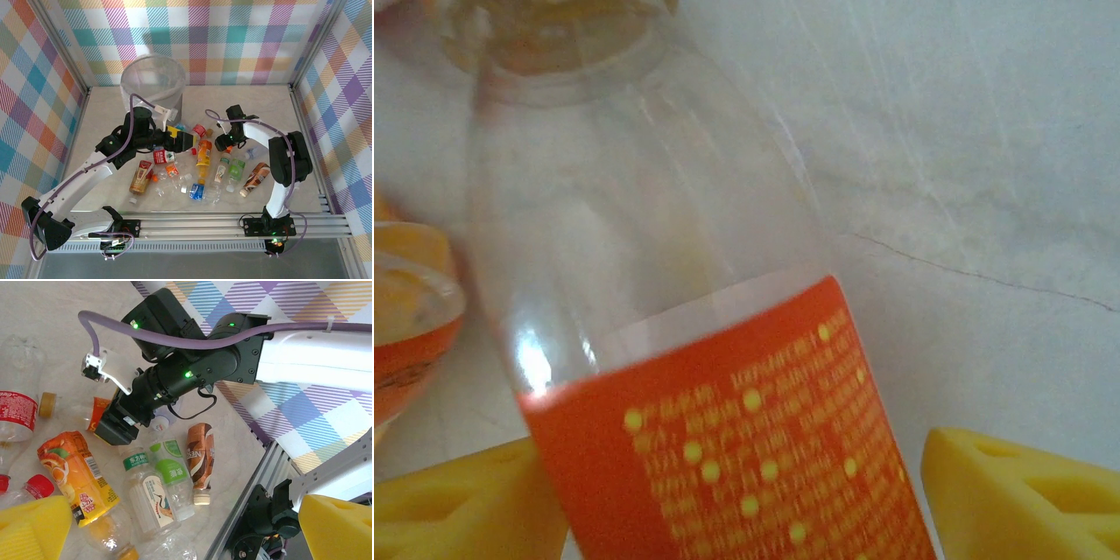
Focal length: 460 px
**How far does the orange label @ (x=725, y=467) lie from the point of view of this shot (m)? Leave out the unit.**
0.058

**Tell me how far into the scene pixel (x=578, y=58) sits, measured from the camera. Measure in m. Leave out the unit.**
0.105

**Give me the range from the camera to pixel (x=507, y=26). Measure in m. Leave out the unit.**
0.101

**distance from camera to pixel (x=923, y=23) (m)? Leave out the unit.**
0.099

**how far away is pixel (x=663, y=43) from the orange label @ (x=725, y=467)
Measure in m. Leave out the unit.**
0.092

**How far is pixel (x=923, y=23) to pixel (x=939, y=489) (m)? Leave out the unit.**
0.097

